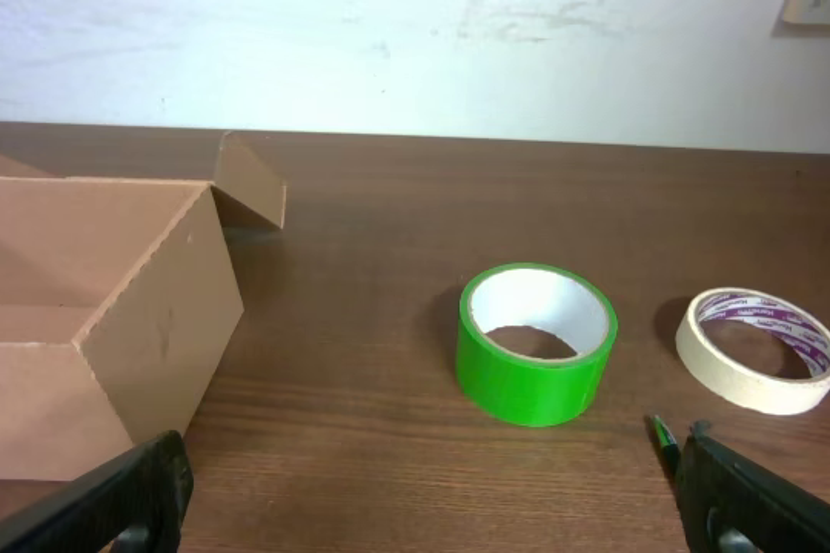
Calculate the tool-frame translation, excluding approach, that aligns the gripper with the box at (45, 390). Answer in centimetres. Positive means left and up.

[16, -6]

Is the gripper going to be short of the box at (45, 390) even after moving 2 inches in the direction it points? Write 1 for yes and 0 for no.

1

